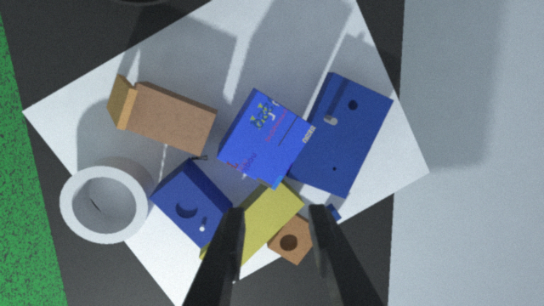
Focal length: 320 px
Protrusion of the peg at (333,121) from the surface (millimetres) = 31
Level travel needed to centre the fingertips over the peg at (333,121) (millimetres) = 105
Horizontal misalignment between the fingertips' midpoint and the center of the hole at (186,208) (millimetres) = 131
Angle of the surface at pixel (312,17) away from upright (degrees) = 90
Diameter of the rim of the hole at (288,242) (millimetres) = 28
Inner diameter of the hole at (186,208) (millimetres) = 27
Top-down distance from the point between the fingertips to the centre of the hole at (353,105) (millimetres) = 141
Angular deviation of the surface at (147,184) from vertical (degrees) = 0
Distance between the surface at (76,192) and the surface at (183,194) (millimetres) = 135
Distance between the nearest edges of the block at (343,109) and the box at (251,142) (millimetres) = 6
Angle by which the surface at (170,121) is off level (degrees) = 0
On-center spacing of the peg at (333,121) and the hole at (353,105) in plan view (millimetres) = 39
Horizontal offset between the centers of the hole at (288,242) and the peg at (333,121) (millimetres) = 191
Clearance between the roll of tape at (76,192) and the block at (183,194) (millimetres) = 8
